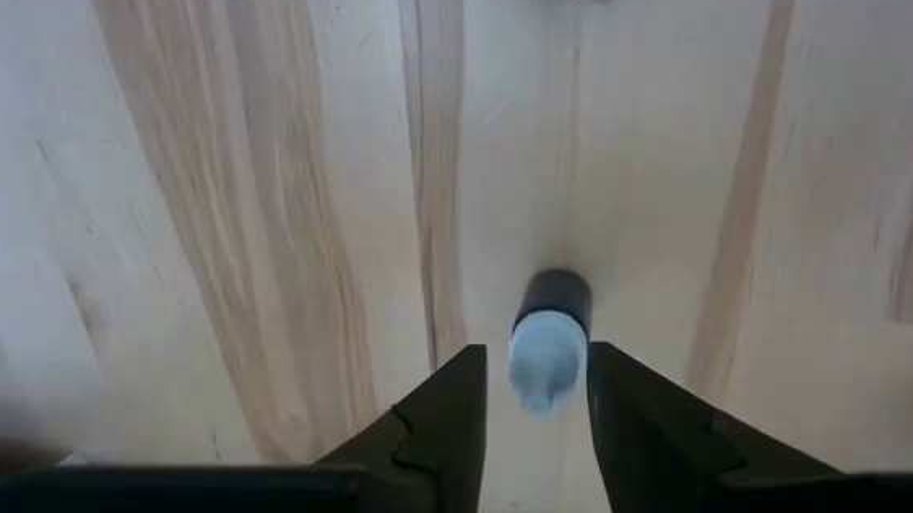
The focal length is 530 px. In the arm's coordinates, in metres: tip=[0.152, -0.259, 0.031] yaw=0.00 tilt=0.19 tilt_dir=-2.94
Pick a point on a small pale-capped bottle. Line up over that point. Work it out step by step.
Small pale-capped bottle: pixel (548, 341)
Going straight down, the gripper lands at: (541, 369)
Offset right in the image ≈ 0.001 m
Offset up in the image ≈ 0.005 m
Image right, in the arm's axes = (cos(yaw), sin(yaw)) = (cos(0.00), sin(0.00)) = (1.000, 0.000)
Image up, in the arm's axes = (-sin(yaw), cos(yaw)) = (0.000, 1.000)
Move = offset right × image right + offset up × image up = 0.001 × (1.000, 0.000) + 0.005 × (0.000, 1.000) = (0.001, 0.005) m
Target = tip + move = (0.152, -0.259) + (0.001, 0.005) = (0.153, -0.254) m
Length of the move = √(0.001² + 0.005²) = 0.005 m
Already lined up (within 0.02 m)? 0.005 < 0.02, so yes
